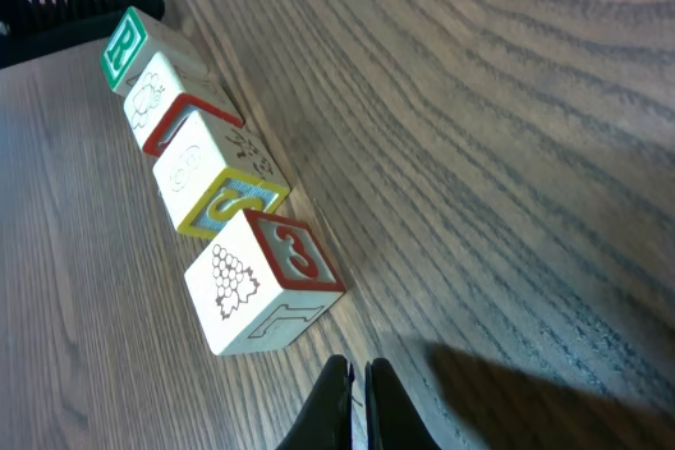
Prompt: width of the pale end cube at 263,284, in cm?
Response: 4.4 cm

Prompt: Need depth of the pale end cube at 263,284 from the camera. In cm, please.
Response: 10.9 cm

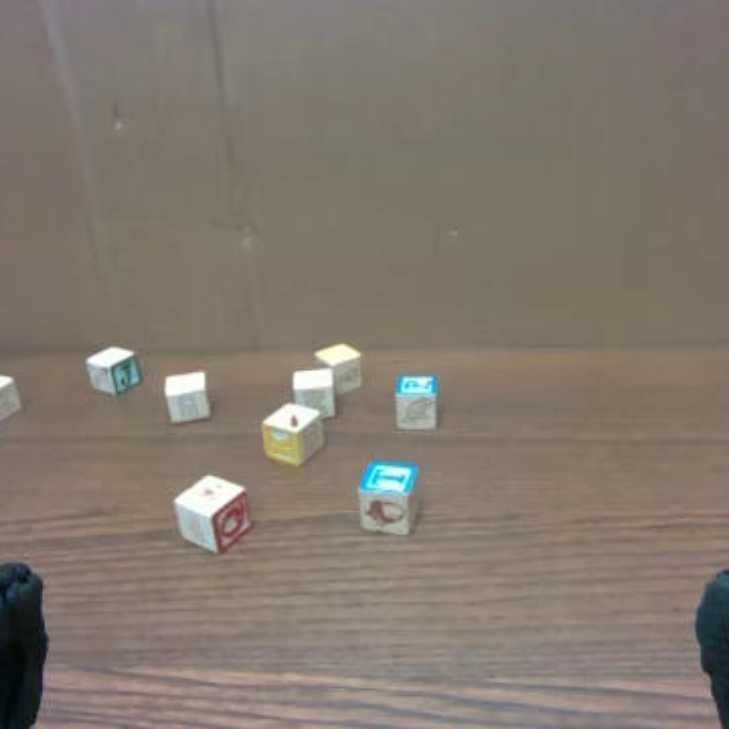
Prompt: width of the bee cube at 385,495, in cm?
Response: 3.3 cm

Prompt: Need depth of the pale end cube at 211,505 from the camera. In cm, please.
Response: 37.6 cm

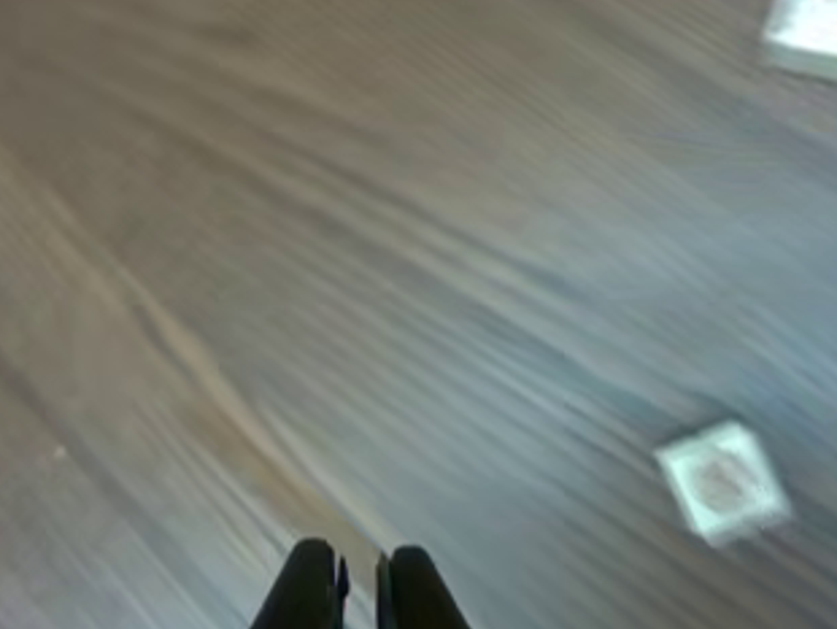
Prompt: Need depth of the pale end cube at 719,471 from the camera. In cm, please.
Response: 28.5 cm

